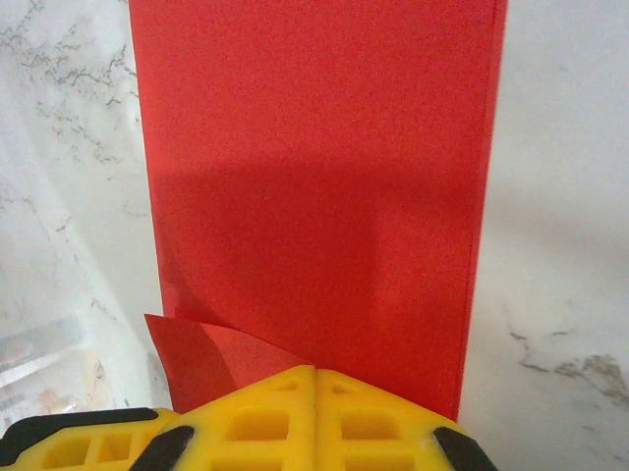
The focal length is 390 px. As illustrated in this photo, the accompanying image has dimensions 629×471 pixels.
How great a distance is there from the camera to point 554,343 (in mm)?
60

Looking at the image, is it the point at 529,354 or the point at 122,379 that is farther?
the point at 122,379

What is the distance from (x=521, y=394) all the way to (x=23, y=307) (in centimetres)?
29.3

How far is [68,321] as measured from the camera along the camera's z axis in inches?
7.88

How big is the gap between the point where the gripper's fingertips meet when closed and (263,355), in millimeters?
18

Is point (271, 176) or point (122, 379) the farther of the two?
point (122, 379)

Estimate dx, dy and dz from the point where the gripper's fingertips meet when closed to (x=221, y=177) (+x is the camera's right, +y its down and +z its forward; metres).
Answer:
(-0.025, -0.052, 0.009)

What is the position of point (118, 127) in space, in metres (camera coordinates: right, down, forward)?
(-0.067, -0.038, 0.131)

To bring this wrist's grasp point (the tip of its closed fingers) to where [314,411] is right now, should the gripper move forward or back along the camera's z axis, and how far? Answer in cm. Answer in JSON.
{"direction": "back", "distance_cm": 2.5}

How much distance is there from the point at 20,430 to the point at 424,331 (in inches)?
4.59

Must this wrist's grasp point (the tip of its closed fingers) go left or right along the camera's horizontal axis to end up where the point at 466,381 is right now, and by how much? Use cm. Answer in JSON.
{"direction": "right", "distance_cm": 2.7}

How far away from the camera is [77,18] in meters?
0.135

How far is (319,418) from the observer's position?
6.7 cm

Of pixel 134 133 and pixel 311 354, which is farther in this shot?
pixel 134 133

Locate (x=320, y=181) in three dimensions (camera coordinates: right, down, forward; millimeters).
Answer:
(1, -12, 82)

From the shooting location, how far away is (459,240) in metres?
0.066

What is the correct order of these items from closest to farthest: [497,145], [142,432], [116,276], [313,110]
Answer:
[497,145] → [313,110] → [142,432] → [116,276]

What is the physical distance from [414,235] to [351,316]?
2.4 centimetres

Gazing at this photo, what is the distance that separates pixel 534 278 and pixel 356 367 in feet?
0.139

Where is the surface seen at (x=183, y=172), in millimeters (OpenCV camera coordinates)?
(-38, -19, 112)

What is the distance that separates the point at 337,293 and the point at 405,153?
0.110 ft

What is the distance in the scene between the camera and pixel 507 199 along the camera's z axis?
0.061 metres

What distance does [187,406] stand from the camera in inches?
5.29

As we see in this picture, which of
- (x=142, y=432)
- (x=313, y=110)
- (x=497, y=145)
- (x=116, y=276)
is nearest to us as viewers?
(x=497, y=145)

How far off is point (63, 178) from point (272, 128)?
13.0 cm

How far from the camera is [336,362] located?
0.293 feet

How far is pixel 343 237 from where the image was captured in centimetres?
8.1
